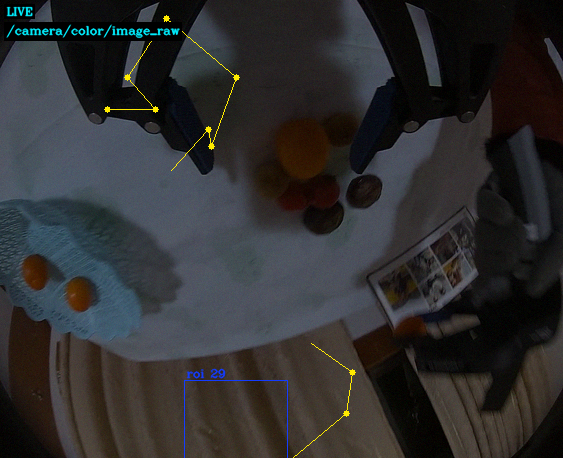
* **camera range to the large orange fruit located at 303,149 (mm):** 136
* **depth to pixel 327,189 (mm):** 179
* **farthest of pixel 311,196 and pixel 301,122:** pixel 311,196
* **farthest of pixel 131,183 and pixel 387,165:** pixel 387,165
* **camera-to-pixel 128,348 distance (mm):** 323
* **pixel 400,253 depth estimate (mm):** 380
